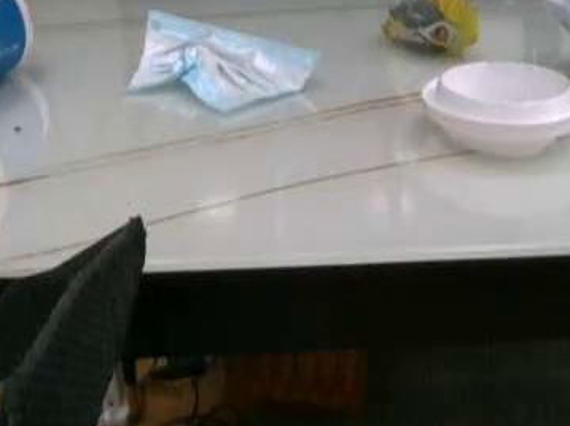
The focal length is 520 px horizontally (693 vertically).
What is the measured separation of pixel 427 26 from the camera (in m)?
0.436

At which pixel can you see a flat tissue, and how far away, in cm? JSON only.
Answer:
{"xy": [218, 59], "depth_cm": 41.7}

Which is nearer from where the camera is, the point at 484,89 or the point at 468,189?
the point at 468,189

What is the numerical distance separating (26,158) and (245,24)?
12.38 inches

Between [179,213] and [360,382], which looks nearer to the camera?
[179,213]

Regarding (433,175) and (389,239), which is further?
(433,175)

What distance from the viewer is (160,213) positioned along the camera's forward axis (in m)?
0.256

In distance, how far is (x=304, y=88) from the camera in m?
0.395

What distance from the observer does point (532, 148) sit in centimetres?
27.8

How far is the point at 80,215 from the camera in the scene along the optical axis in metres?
0.258

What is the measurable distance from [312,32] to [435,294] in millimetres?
350

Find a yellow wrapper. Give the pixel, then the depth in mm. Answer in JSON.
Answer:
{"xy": [429, 18], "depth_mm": 434}

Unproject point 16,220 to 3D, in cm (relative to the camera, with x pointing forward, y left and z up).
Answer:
(25.8, 13.1, -0.3)

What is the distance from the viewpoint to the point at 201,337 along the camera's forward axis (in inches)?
9.25

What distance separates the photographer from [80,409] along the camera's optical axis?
91 millimetres

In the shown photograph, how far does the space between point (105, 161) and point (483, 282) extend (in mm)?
214

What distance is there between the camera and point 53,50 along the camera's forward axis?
52.3cm

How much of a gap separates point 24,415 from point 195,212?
18.0 centimetres

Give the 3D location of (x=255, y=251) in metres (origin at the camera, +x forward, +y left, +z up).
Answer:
(0.225, 0.012, -0.012)

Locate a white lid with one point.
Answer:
(505, 104)
